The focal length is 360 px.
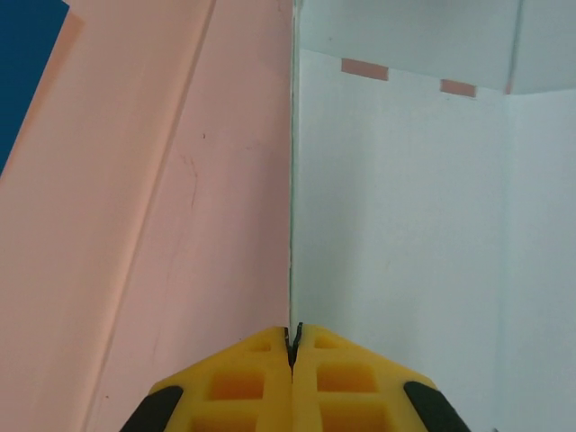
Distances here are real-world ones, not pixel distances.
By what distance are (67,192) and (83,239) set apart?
51 millimetres

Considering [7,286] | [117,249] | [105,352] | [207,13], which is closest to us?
[7,286]

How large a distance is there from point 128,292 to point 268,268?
0.184m

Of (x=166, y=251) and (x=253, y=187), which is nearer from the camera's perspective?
(x=253, y=187)

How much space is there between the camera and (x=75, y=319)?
0.359 m

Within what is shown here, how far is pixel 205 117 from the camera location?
375mm

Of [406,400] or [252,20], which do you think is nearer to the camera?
[406,400]

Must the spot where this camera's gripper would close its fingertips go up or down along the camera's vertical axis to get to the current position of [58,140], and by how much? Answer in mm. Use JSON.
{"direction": "up", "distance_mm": 108}

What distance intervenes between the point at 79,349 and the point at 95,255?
0.098 metres

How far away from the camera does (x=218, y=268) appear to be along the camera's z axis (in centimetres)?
29.8

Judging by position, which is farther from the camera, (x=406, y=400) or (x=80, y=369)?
(x=80, y=369)

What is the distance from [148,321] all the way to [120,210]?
134mm

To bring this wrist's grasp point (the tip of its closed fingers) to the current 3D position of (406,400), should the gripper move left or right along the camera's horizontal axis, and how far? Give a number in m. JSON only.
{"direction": "right", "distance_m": 0.018}

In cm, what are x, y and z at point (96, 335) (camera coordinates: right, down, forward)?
(-20.3, 12.7, 37.2)

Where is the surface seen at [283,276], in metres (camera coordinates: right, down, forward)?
(-0.004, 0.044, 0.257)

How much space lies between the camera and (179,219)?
349mm

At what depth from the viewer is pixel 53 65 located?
1.106 feet

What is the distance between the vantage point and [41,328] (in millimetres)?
337

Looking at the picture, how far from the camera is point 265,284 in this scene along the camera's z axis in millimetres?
264

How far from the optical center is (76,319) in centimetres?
36.1

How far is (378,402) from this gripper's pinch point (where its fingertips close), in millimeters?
38

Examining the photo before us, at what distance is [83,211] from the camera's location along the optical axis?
14.29 inches

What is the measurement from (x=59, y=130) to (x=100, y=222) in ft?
0.325

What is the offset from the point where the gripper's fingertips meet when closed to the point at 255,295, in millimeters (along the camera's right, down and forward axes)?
(-27, 25, 173)

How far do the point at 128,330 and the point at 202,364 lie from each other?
0.320 m

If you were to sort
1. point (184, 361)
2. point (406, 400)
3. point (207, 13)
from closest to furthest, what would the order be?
point (406, 400), point (184, 361), point (207, 13)

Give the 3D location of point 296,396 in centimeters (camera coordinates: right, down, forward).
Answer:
(0.1, 3.1, 6.0)
